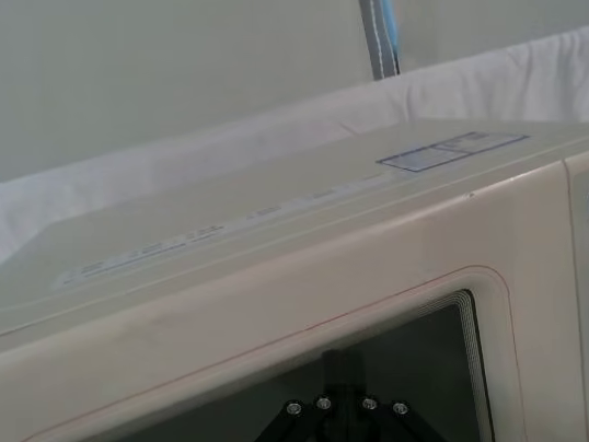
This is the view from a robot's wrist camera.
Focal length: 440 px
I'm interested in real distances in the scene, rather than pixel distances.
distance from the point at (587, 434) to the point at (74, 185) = 0.530 m
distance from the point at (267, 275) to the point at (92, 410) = 0.094 m
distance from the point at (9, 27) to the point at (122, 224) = 0.522 m
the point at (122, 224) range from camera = 0.363 m
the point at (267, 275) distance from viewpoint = 0.199 m
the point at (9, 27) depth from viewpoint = 0.673 m
